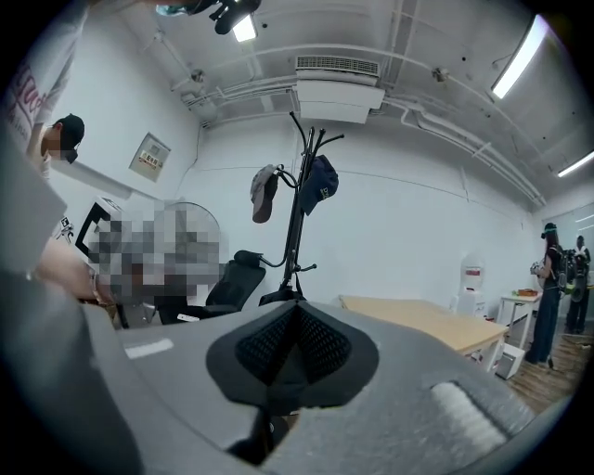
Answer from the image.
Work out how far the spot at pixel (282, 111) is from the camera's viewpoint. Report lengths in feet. Estimated at 5.5 ft.
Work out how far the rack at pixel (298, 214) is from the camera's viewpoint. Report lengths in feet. Estimated at 1.8 ft.
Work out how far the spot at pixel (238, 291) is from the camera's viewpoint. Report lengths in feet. Estimated at 3.6 ft.
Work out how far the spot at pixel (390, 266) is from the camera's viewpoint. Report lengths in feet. Estimated at 4.1 ft.
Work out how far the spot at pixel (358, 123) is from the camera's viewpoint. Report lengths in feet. Estimated at 5.2 ft.
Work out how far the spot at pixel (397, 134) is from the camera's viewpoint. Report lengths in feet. Estimated at 4.8 ft.
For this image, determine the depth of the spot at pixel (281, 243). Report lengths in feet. Somewhere near 4.7 ft.
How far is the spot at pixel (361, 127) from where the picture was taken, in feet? 5.1 ft, roughly.
